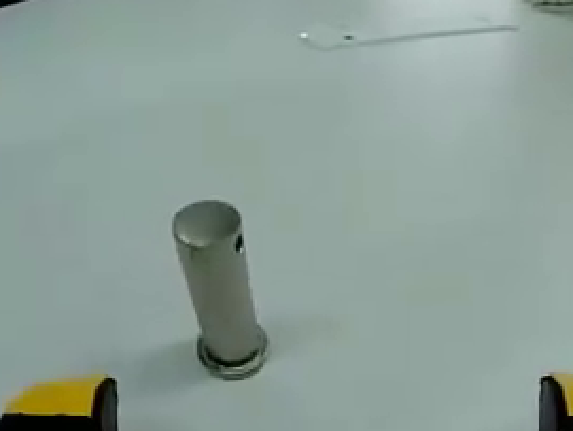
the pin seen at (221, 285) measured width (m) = 0.019
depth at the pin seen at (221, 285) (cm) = 12.5
